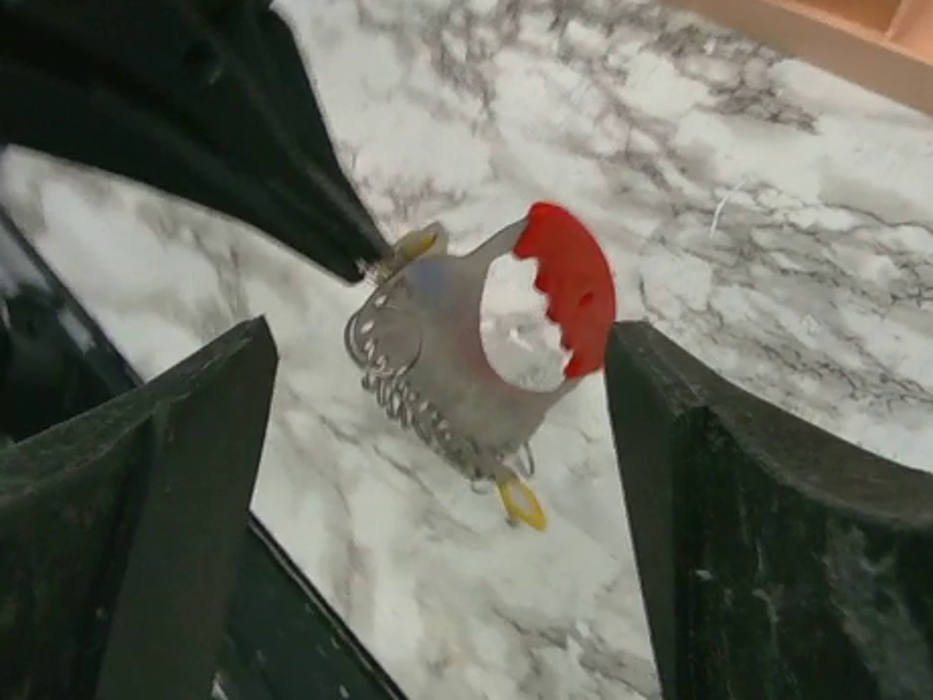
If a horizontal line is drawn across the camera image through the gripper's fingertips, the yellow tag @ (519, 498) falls below it.
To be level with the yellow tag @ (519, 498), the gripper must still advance 78 mm.
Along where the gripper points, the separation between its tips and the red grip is 83 mm.
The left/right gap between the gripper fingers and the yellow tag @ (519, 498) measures 31 mm to the right.
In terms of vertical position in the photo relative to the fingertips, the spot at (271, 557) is further down.
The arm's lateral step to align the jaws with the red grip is 44 mm to the right.
